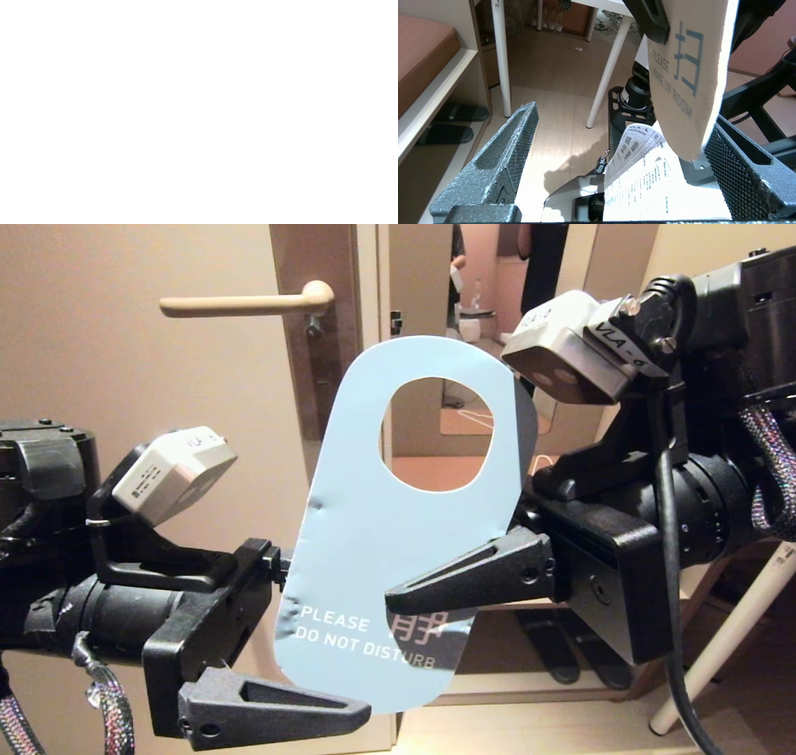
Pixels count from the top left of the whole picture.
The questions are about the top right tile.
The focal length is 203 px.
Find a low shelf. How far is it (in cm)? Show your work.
Position in the image: (435, 93)
Edge pixels: (420, 95), (439, 110)
Size in the image = sqrt((439 - 420)**2 + (110 - 95)**2) = 24 px
True size ~ 6.8 cm
Distance from the camera = focal length * true size / size in the image = 203 * 6.8 / 24 = 57.5 cm
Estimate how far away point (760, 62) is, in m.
2.246
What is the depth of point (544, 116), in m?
1.180
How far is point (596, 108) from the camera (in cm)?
110.8
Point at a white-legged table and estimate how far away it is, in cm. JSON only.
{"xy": [613, 59], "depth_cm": 88.3}
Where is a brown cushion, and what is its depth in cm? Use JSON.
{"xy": [422, 52], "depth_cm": 57.8}
